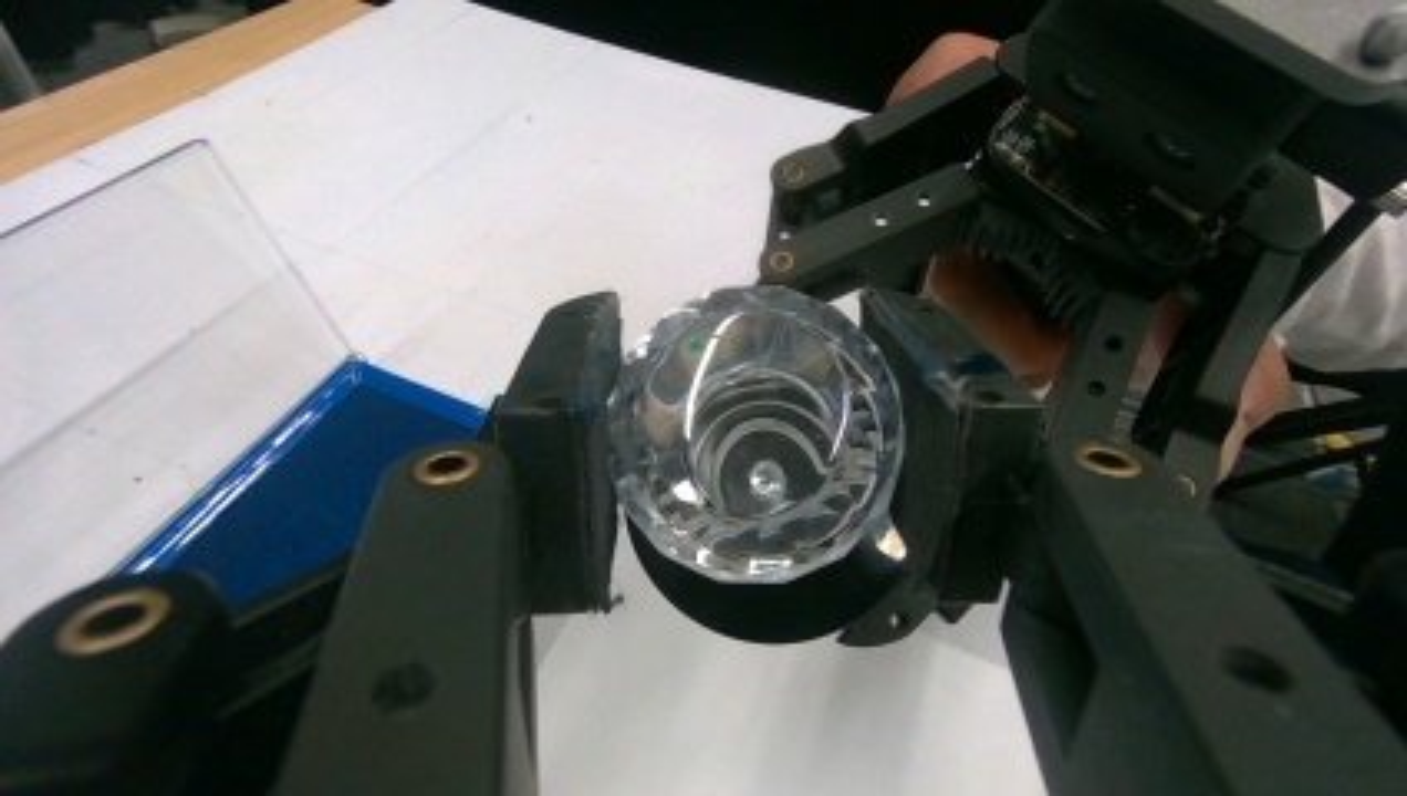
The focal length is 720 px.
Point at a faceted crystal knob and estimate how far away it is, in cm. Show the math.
Location: (754, 402)
Endpoints: (756, 286), (756, 582)
Size in pixels = 582 - 286 = 296 px
Real size ~ 3.8 cm
Distance from the camera = focal length * real size / size in pixels = 720 * 3.8 / 296 = 9.2 cm
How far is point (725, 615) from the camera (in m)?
0.126
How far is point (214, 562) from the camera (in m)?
0.204
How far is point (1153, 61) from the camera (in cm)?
11.8
